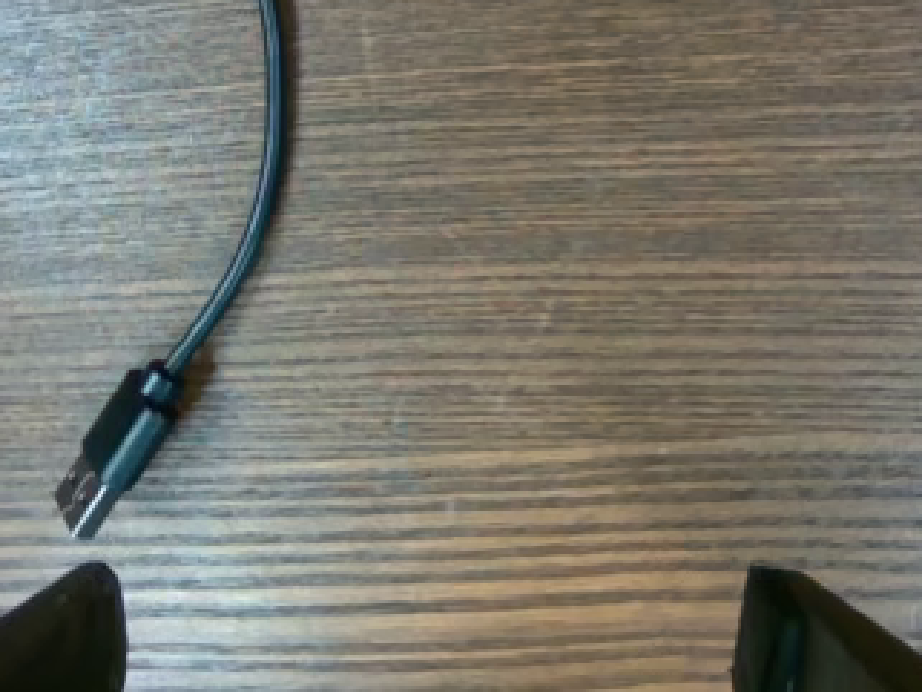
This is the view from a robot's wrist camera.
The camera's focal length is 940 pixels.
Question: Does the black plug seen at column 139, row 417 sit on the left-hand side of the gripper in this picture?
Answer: Yes.

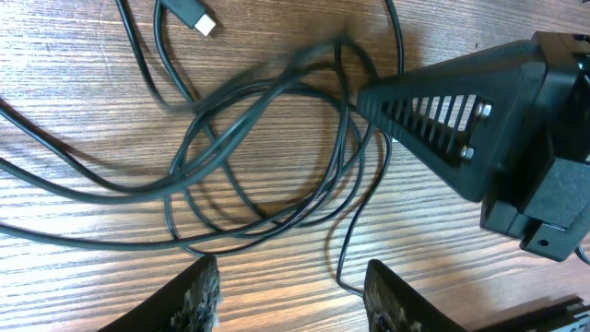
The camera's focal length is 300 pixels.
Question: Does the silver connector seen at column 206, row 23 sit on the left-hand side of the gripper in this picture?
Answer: Yes.

